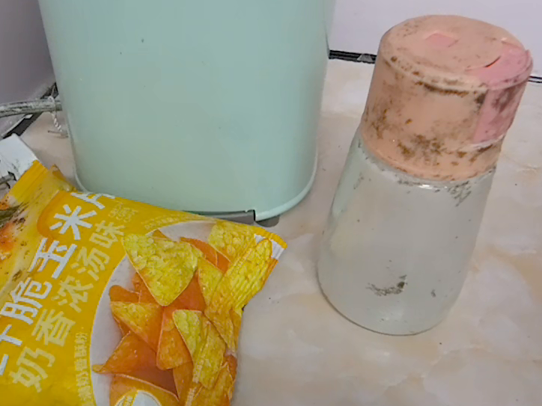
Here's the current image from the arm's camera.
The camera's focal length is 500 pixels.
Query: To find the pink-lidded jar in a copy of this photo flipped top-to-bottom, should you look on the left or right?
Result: right
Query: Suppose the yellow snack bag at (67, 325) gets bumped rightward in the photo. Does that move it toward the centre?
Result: yes
